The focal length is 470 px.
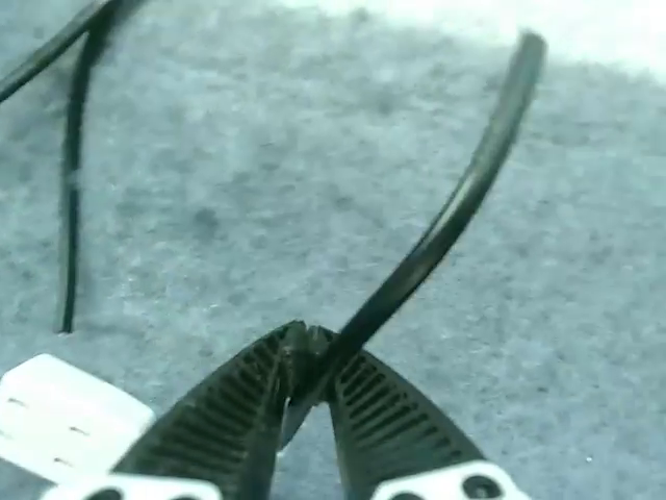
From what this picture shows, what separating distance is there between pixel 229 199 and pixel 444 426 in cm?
11.1

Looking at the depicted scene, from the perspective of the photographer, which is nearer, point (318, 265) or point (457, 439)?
point (457, 439)

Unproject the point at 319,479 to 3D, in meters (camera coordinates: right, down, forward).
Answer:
(-0.009, 0.086, 0.177)

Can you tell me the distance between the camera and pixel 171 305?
170 millimetres

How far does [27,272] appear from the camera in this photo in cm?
16.8

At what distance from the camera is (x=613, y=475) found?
18.0cm

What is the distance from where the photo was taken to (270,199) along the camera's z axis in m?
0.17

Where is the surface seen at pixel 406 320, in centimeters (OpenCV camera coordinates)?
(2.3, 2.6, 17.3)

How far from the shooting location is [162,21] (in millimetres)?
163

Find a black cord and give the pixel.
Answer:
(436, 233)

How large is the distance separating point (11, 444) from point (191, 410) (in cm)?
10.5

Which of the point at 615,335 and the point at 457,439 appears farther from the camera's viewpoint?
the point at 615,335

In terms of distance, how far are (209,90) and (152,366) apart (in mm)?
101

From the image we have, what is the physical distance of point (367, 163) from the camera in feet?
0.55

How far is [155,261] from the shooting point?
16.9cm

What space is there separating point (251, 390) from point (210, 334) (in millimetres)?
76

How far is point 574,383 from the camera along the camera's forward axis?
177mm

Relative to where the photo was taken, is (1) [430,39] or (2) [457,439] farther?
(1) [430,39]
